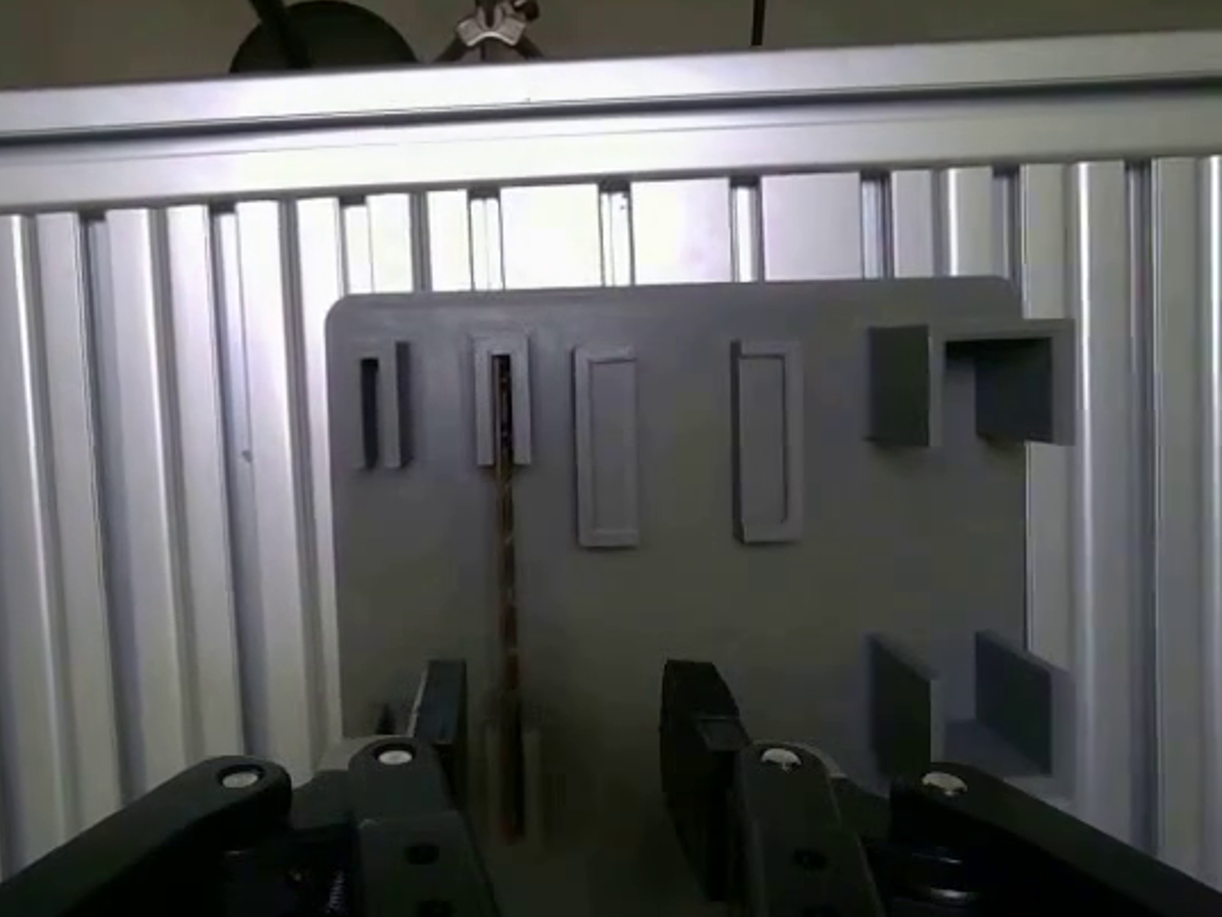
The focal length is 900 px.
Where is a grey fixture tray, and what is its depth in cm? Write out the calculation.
Location: (770, 476)
Edges: (340, 615), (1025, 592)
Apparent size = sqrt((1025 - 340)^2 + (615 - 592)^2) = 685 px
Physical size: about 20.7 cm
Depth = focal length * physical size / apparent size = 900 * 20.7 / 685 = 27.2 cm
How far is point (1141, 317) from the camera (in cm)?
27.2
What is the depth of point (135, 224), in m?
0.271
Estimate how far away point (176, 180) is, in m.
0.270
